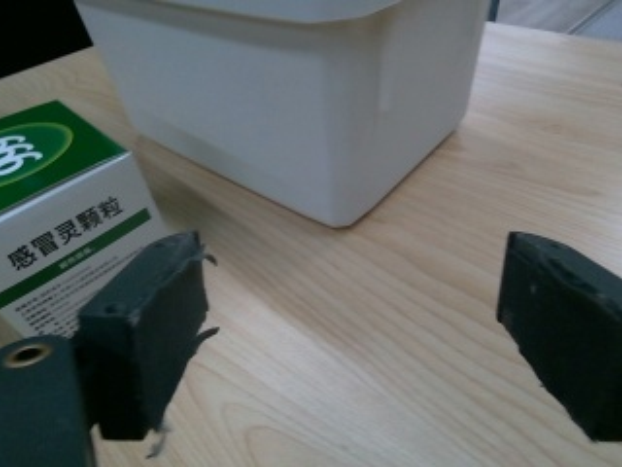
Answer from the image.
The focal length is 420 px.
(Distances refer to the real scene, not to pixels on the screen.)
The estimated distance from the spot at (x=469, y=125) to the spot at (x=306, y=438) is 25 cm.
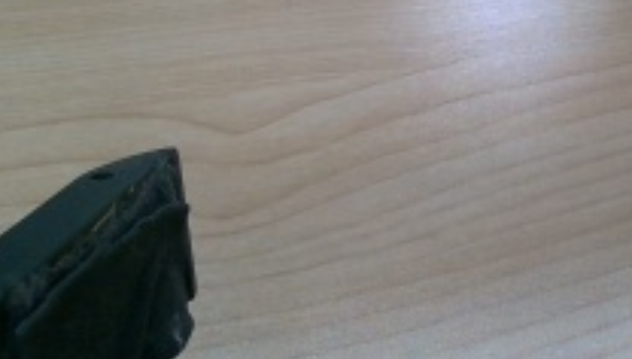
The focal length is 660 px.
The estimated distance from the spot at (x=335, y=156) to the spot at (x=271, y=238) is 3 cm.
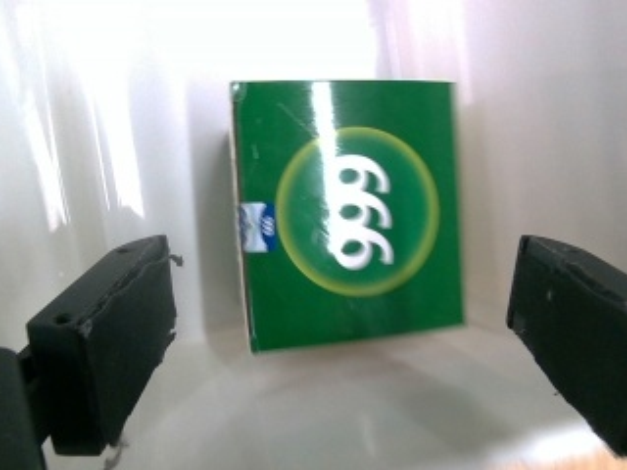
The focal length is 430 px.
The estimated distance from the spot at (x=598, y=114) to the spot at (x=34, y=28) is 31 cm.
